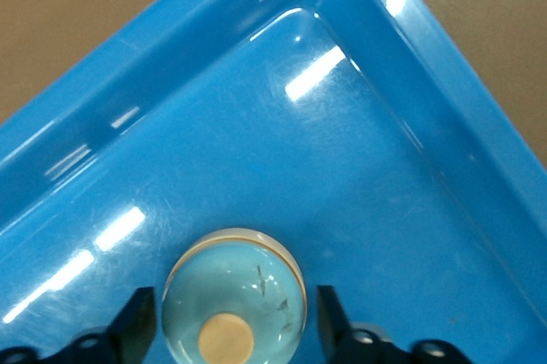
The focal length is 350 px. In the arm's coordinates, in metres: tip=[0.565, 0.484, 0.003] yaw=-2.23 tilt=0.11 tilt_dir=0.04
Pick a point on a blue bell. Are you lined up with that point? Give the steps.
Blue bell: pixel (234, 307)
Spot straight below the gripper: (234, 299)
Gap right in the image: about 0.005 m
Gap up in the image: about 0.010 m, after correcting for the viewing angle (in raw pixels, the point is below the landing spot)
Image right, in the arm's axes = (cos(yaw), sin(yaw)) = (cos(-2.23), sin(-2.23)) = (-0.612, -0.790)
Image up, in the arm's axes = (-sin(yaw), cos(yaw)) = (0.790, -0.612)
Move = gap right * image right + gap up * image up = 0.005 * (-0.612, -0.790) + 0.010 * (0.790, -0.612) = (0.005, -0.010) m
New position = tip + move = (0.565, 0.484) + (0.005, -0.010) = (0.570, 0.474) m
Length of the move = sqrt(0.005^2 + (-0.010)^2) = 0.011 m
Lined up (within 0.02 m)? 0.011 < 0.02, so yes
